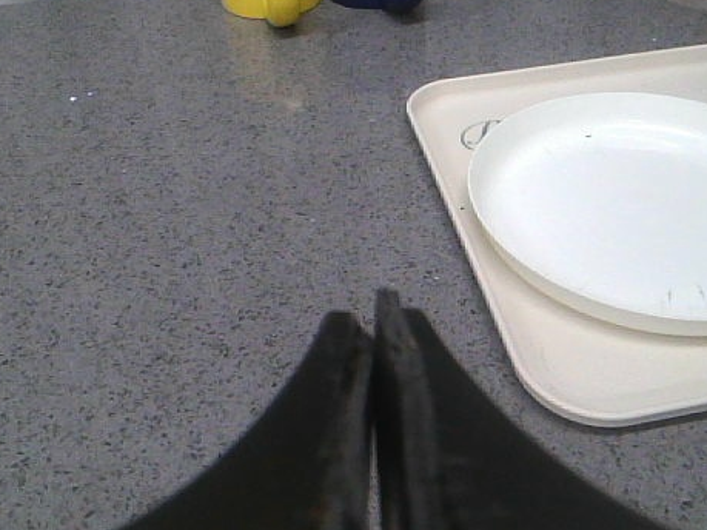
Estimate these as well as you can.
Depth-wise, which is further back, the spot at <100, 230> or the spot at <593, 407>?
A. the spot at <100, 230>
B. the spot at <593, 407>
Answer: A.
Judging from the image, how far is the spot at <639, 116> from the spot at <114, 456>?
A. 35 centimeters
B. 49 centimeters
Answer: A.
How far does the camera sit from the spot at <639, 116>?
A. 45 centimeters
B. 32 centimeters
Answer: A.
